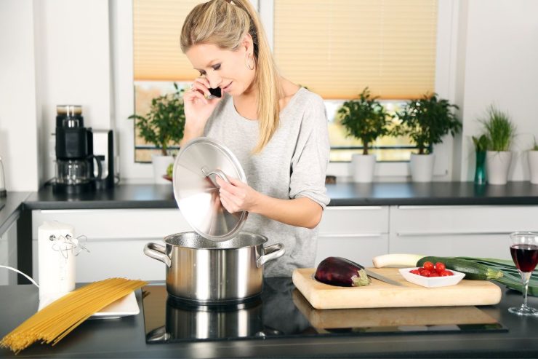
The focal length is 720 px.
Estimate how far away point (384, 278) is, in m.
1.717
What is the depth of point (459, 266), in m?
1.729
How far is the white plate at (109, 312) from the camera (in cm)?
158.1
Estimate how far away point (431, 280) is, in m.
1.669
